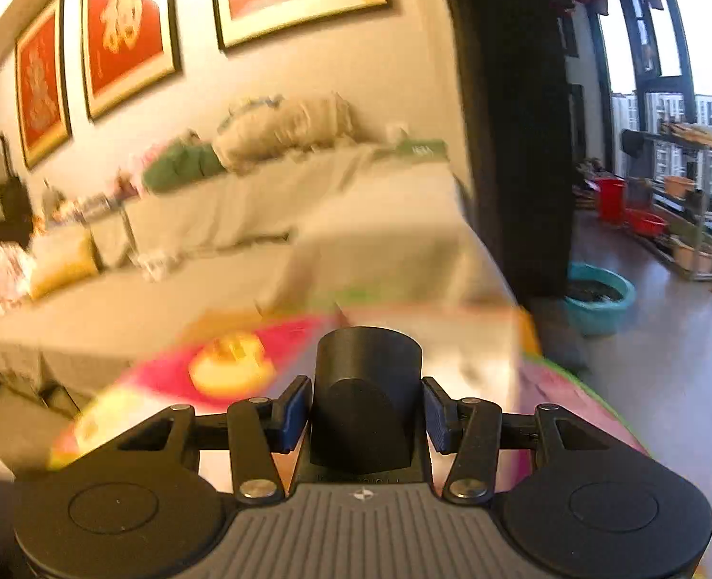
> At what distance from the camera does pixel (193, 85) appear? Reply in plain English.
Along the camera's viewing axis, pixel (193, 85) is 121.1 cm out.
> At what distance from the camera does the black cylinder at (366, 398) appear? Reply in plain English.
Along the camera's viewing axis, the black cylinder at (366, 398) is 10.1 cm out.
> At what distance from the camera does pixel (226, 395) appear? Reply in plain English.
Along the camera's viewing axis, pixel (226, 395) is 37.6 cm out.
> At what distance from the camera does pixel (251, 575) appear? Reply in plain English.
Along the camera's viewing axis, pixel (251, 575) is 3.5 cm out.
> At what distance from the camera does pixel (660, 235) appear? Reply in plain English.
Along the camera's viewing axis, pixel (660, 235) is 177.1 cm out.
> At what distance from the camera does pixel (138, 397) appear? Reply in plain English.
Along the camera's viewing axis, pixel (138, 397) is 38.6 cm out.
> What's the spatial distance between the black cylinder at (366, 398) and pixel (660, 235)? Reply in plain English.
The direct distance between the black cylinder at (366, 398) and pixel (660, 235) works out to 271.2 cm.
